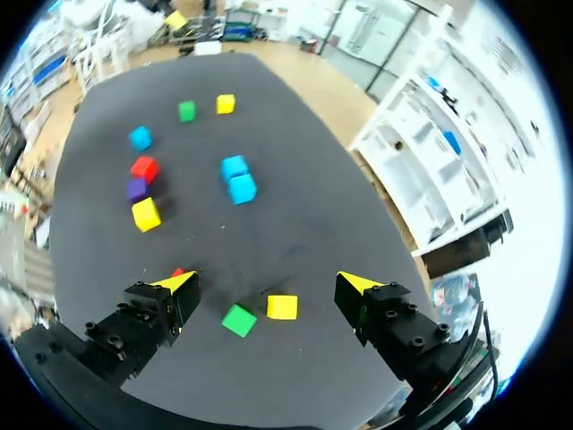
depth gap the surface at (381, 189) vs the surface at (192, 360): 1274 mm
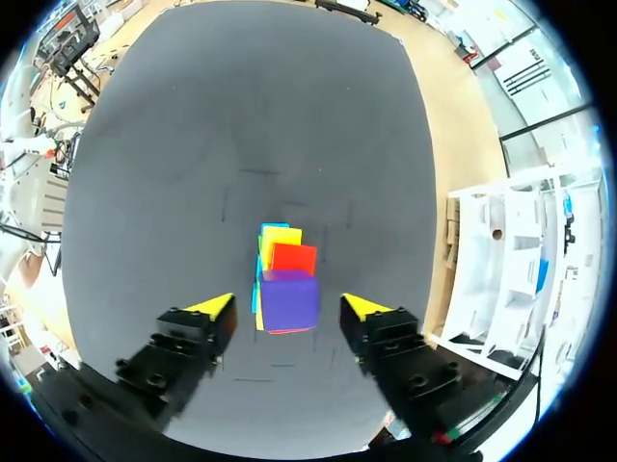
depth gap the surface at (337, 316) vs the purple cube @ (290, 301): 155 mm
